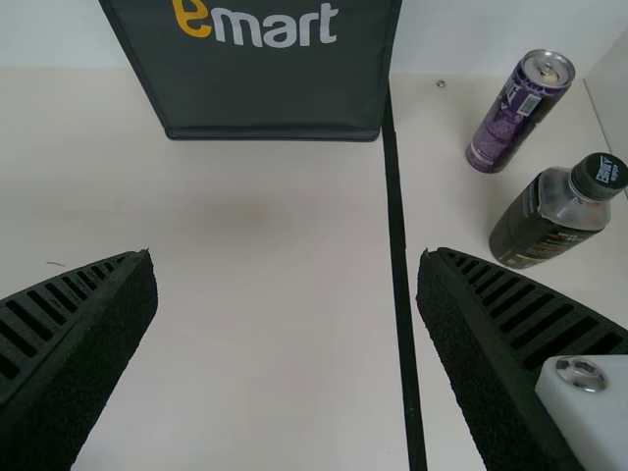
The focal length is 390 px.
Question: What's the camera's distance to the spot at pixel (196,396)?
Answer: about 39.4 centimetres

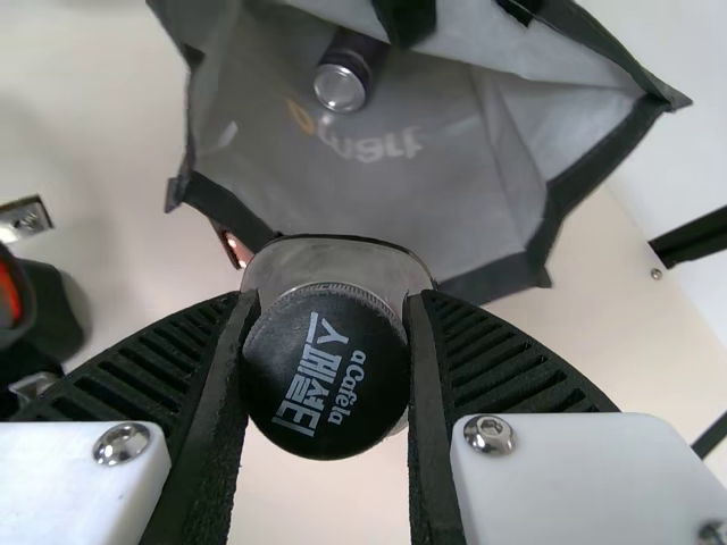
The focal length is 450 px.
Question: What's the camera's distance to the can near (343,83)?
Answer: about 43.1 centimetres

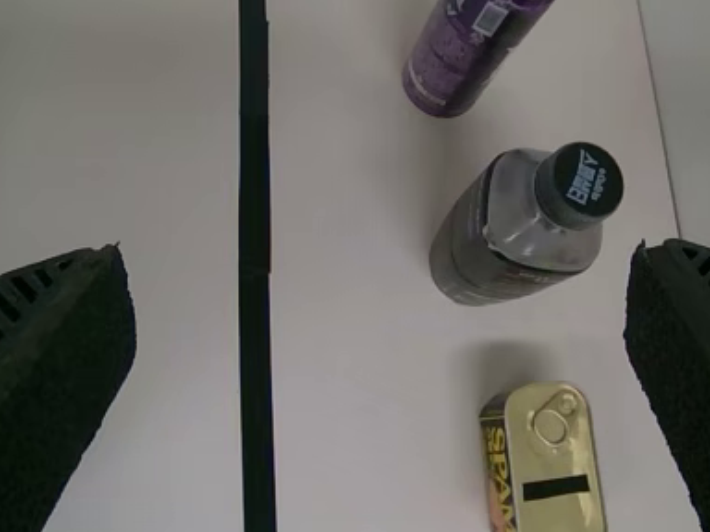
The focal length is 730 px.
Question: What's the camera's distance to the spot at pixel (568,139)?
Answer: about 52.4 centimetres

